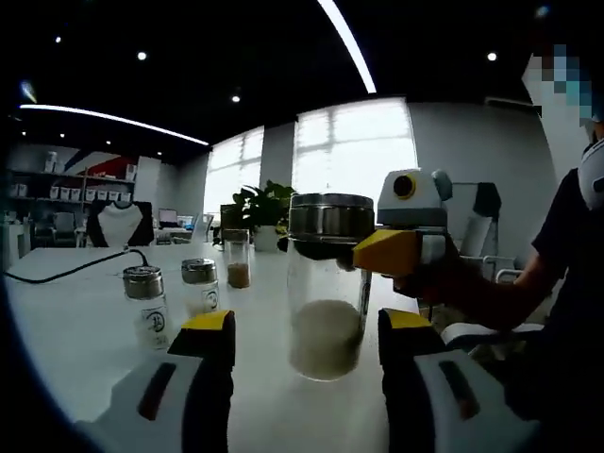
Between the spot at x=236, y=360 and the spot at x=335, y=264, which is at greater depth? the spot at x=236, y=360
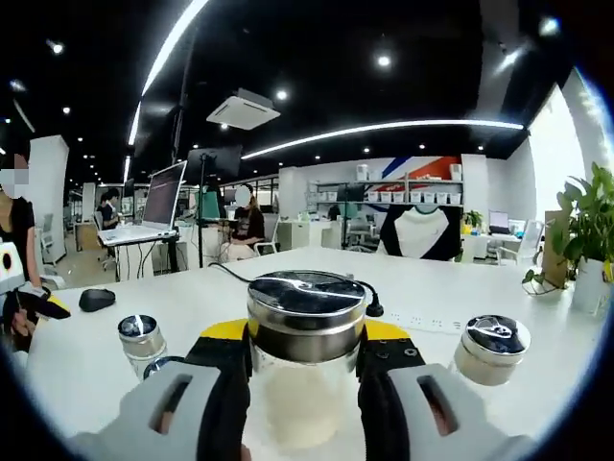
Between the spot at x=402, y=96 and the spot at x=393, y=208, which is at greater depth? the spot at x=402, y=96
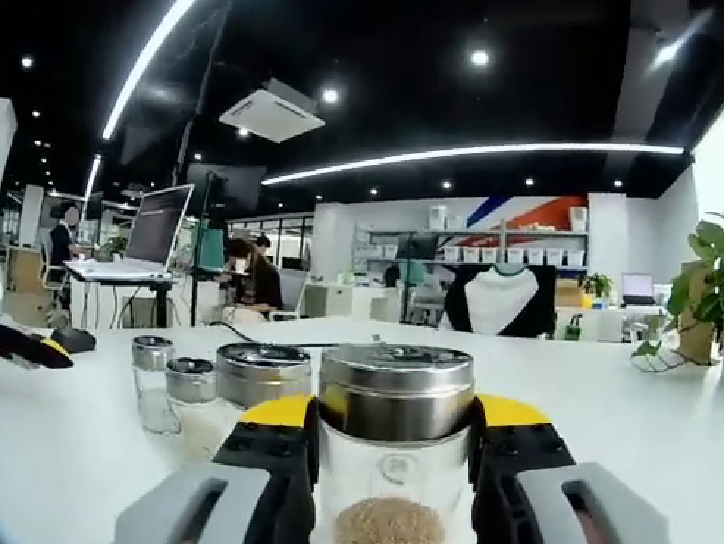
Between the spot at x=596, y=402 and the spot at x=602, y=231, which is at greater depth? the spot at x=602, y=231
